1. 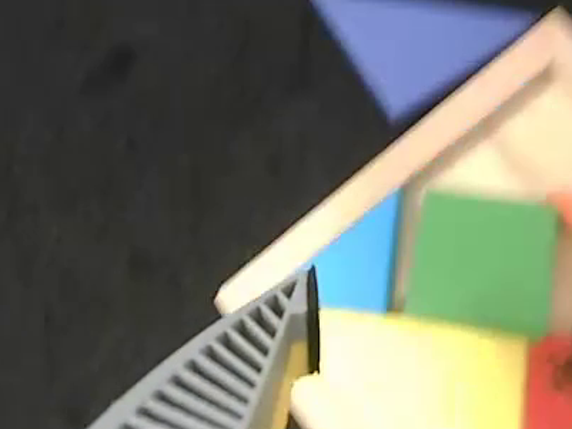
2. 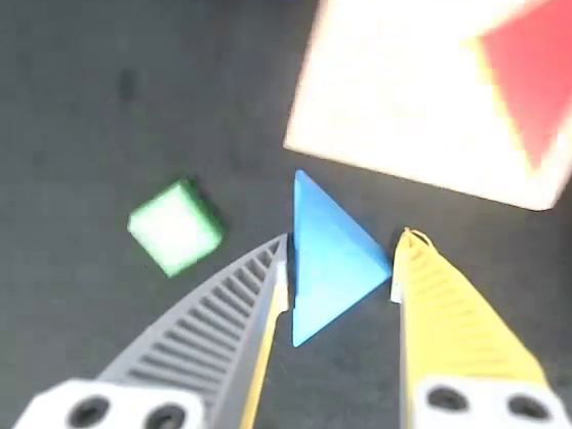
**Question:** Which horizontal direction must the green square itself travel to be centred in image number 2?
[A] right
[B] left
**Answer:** A

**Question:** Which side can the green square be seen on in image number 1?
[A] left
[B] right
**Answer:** B

